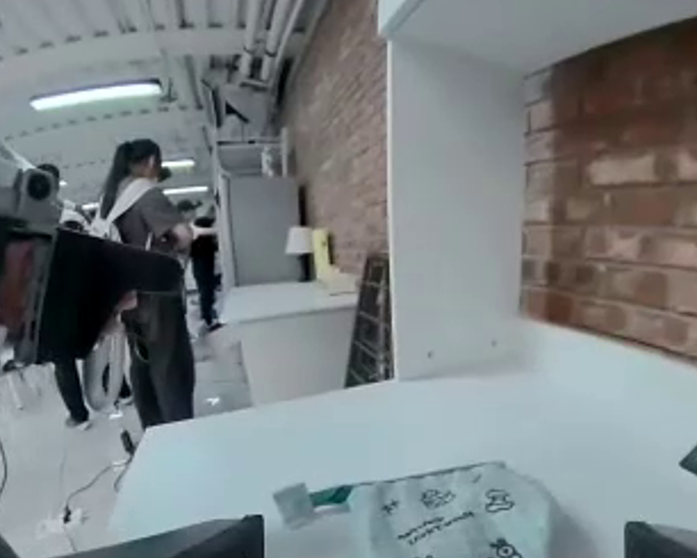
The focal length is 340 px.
> If I'm looking through this camera, how far away is the spot at [568, 481]?
A. 1.6 feet
B. 0.7 feet
C. 1.1 feet
B
> Tell me which of the spot at [283, 233] and the spot at [349, 215] sits nearer to the lens.
A. the spot at [283, 233]
B. the spot at [349, 215]
B
> Depth reading at the spot at [383, 144]?
A. 4.2 feet
B. 6.3 feet
C. 2.9 feet
A
> Would you say the spot at [365, 76] lies more than 3 feet from where the camera is?
A. Yes
B. No
A
> How much distance separates the camera from the spot at [591, 340]?
A. 1.3 feet
B. 2.5 feet
A
